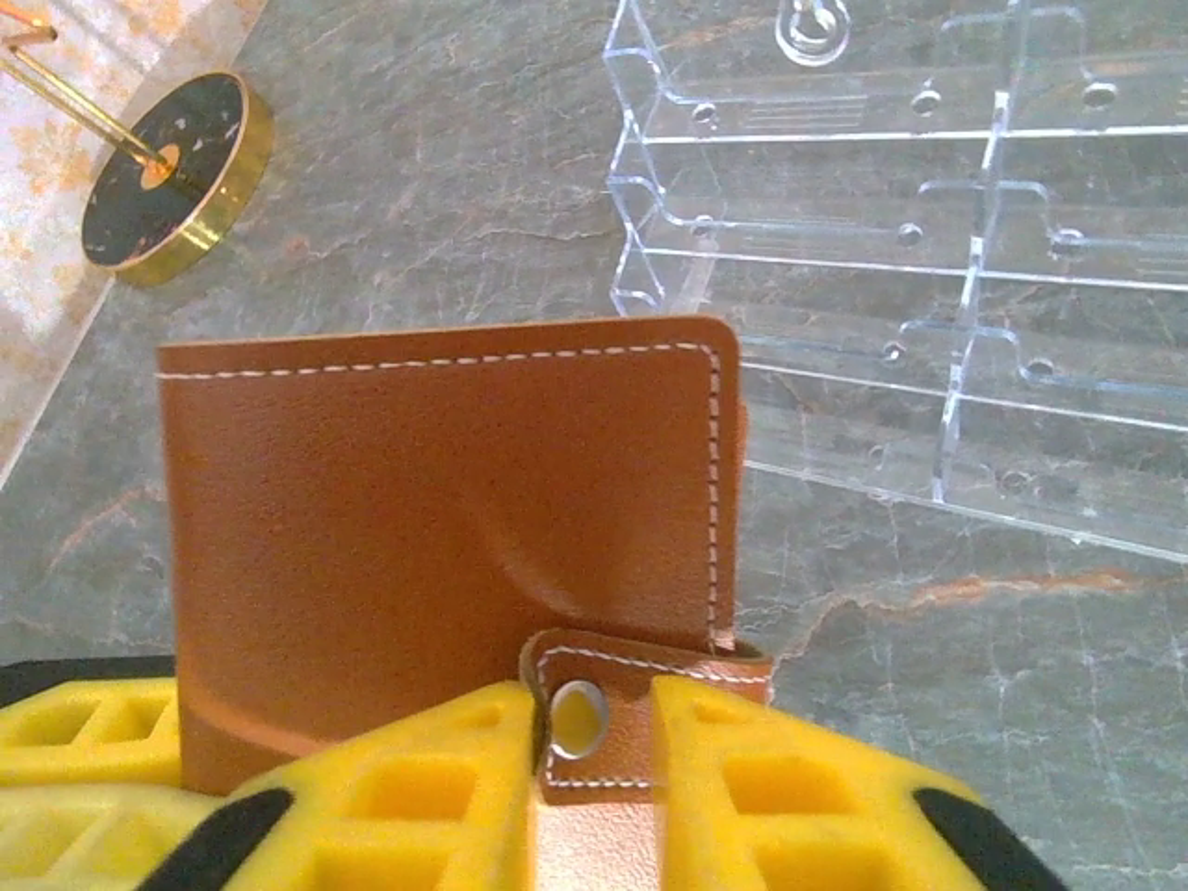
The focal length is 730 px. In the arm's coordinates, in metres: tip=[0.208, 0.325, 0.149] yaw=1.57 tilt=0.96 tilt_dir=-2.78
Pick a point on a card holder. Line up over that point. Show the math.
Card holder: pixel (446, 502)
Spot straight below the gripper: (604, 712)
Error right in the image: about -0.010 m
Error up in the image: about 0.023 m
Image right, in the arm's axes = (cos(yaw), sin(yaw)) = (cos(1.57), sin(1.57)) = (0.001, 1.000)
Image up, in the arm's axes = (-sin(yaw), cos(yaw)) = (-1.000, 0.001)
Move = error right * image right + error up * image up = -0.010 * (0.001, 1.000) + 0.023 * (-1.000, 0.001) = (-0.023, -0.010) m
Target = tip + move = (0.208, 0.325) + (-0.023, -0.010) = (0.185, 0.315) m
Distance to move = sqrt((-0.023)^2 + (-0.010)^2) = 0.025 m
Lined up before moving (within 0.02 m)? 0.025 >= 0.02, so no
